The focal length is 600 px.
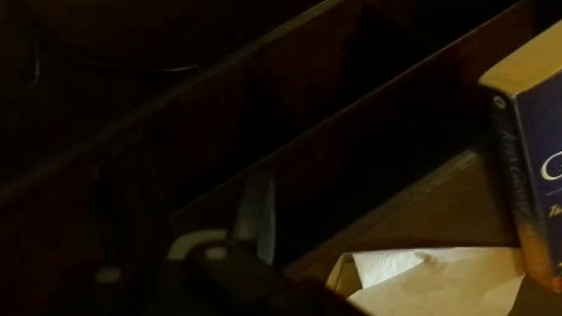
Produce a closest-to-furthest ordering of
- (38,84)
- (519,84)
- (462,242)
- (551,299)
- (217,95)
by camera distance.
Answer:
(519,84) → (462,242) → (551,299) → (38,84) → (217,95)

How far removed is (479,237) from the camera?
39.4 cm

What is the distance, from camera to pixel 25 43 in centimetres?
47.6

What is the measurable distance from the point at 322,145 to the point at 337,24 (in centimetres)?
15.4

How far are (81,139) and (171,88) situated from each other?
87 mm

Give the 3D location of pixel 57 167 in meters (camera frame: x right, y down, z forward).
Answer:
(-0.189, 0.007, 0.531)

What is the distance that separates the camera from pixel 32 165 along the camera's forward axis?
0.53 m

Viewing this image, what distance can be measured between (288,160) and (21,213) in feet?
0.77

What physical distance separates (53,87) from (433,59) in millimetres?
305

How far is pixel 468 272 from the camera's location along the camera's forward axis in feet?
1.34

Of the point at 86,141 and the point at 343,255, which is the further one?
the point at 86,141

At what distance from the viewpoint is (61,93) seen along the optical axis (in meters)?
0.51

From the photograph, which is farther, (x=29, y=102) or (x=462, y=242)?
(x=29, y=102)

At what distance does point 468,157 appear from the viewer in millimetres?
355

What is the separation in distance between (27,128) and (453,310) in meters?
0.36

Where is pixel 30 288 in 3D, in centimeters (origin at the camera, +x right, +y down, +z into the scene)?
(-20.3, 10.6, 51.8)

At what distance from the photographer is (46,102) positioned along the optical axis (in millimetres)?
505

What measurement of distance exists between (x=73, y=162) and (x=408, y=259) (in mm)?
305

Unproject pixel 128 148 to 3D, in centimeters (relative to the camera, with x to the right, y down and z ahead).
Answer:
(-13.0, -0.9, 52.9)

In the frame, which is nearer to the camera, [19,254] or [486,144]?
[486,144]

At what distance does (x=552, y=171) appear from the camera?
0.34 m

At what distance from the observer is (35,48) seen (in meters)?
0.48

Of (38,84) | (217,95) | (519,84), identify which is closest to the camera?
(519,84)
